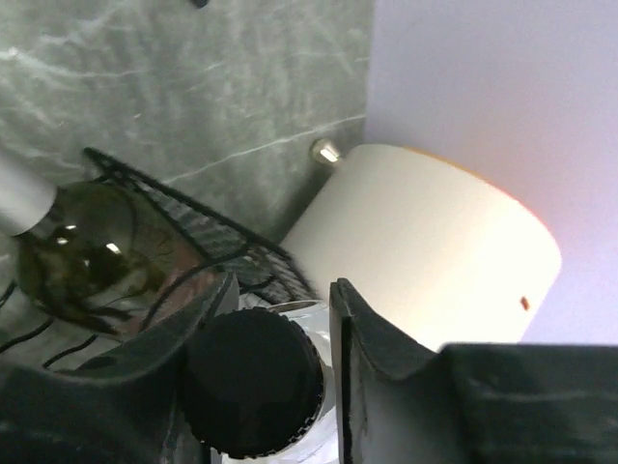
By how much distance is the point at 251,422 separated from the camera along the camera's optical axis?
8.4cm

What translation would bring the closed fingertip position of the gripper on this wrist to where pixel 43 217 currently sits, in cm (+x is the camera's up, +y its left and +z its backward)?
(2.4, 10.2, -2.2)

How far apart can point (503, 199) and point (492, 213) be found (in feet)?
0.047

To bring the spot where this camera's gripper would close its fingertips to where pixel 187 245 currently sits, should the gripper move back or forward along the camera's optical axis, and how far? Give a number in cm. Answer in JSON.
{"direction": "forward", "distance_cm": 9.5}

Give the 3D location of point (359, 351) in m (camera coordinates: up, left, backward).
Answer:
(-0.022, -0.009, -0.078)

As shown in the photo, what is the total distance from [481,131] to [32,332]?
0.427m

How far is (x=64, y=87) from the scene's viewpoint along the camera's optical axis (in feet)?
0.699

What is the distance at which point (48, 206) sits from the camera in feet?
0.560

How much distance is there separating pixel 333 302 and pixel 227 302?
0.031 metres

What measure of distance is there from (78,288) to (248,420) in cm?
15.1

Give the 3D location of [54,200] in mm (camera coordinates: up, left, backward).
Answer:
(13, 109, -175)

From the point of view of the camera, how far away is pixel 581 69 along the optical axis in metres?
0.353

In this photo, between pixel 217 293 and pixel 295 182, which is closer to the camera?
pixel 217 293

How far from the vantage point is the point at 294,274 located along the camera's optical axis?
198 millimetres

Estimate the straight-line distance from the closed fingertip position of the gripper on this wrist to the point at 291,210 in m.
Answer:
0.310

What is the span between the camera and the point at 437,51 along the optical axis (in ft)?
1.355

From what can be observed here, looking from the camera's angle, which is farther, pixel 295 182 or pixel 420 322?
pixel 295 182

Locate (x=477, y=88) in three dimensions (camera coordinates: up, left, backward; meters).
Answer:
(0.141, -0.165, -0.412)

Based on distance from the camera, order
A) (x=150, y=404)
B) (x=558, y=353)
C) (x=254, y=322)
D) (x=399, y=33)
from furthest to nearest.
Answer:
1. (x=399, y=33)
2. (x=254, y=322)
3. (x=150, y=404)
4. (x=558, y=353)

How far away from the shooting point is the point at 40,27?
193mm

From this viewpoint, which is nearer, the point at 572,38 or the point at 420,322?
the point at 420,322

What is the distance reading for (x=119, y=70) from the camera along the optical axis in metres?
0.233

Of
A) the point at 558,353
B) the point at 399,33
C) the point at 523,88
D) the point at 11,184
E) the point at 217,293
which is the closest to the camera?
the point at 558,353

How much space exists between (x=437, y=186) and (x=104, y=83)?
24.9 cm

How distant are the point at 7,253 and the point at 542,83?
1.411 ft

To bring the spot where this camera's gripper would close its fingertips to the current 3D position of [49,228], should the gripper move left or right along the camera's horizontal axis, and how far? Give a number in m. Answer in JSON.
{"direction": "left", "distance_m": 0.101}

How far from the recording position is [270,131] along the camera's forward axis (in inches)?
14.53
